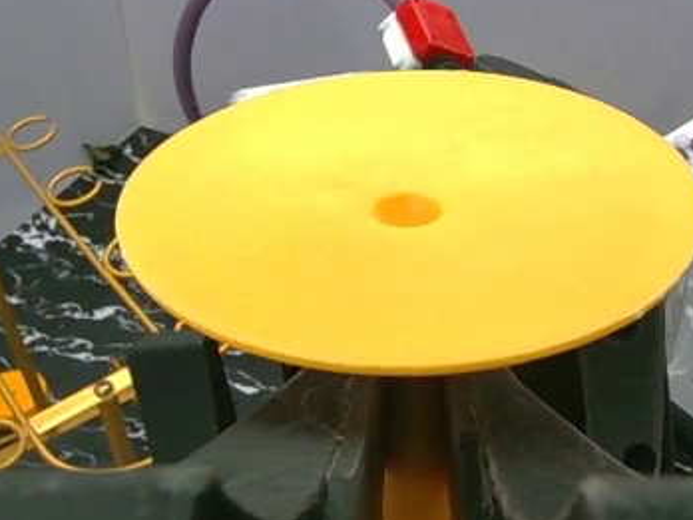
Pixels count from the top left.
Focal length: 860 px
distance camera the surface at <305, 387> The surface at <305, 387> is at a depth of 10 centimetres.
distance camera the surface at <672, 269> The surface at <672, 269> is at a depth of 10 centimetres.
distance camera the surface at <188, 250> The surface at <188, 250> is at a depth of 11 centimetres.
distance camera the surface at <678, 449> The surface at <678, 449> is at a depth of 71 centimetres.
distance camera the surface at <62, 244> The surface at <62, 244> is at a depth of 103 centimetres.
distance camera the surface at <184, 351> The surface at <184, 351> is at a depth of 23 centimetres.
